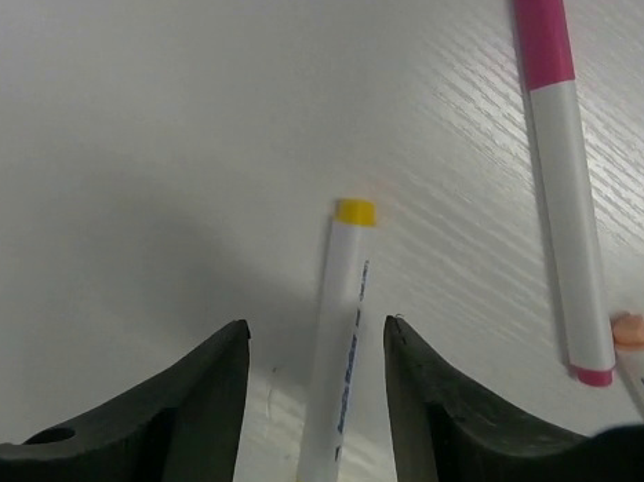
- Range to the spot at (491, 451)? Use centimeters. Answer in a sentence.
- The distance between the lens and the spot at (491, 451) is 6.0 cm.
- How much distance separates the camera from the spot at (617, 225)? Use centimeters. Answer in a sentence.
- From where the picture was taken, the spot at (617, 225) is about 16.3 cm away.
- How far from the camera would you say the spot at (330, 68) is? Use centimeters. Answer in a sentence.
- The distance between the lens and the spot at (330, 68) is 15.7 cm.
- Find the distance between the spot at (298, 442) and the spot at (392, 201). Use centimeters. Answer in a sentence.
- Measured point to point, the spot at (298, 442) and the spot at (392, 201) are 8.2 cm apart.
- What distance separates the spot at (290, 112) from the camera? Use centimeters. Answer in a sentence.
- The z-distance from the camera to the spot at (290, 112) is 15.8 cm.
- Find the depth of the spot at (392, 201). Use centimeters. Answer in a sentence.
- The spot at (392, 201) appears at a camera distance of 16.2 cm.
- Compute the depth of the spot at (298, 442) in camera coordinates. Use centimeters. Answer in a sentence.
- From the viewpoint of this photo, the spot at (298, 442) is 17.2 cm away.
